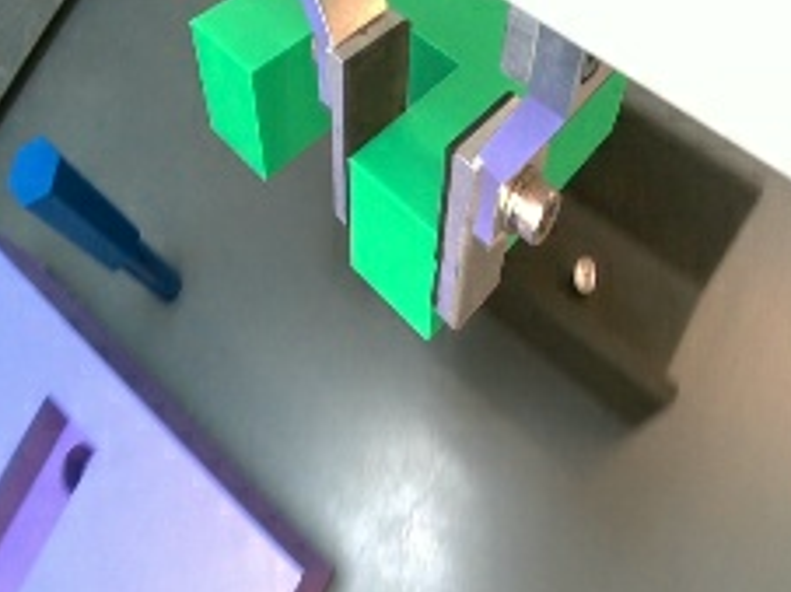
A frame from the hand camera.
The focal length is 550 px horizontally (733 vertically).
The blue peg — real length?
~9.4 cm
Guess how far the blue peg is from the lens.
~20.9 cm
